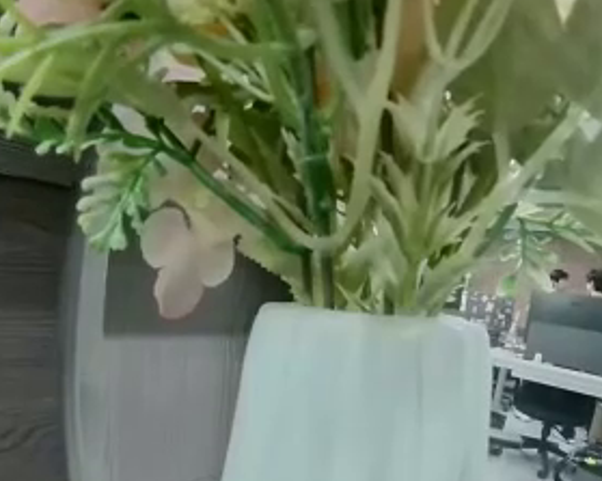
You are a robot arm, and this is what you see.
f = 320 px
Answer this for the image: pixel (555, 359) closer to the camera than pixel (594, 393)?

no

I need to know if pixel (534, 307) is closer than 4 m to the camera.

yes

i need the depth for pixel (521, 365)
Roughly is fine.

approx. 1.5 m

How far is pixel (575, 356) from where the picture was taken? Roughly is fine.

approx. 1.4 m

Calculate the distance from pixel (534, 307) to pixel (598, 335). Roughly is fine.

approx. 0.4 m

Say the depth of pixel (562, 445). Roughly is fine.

approx. 1.5 m

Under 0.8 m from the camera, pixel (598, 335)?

no

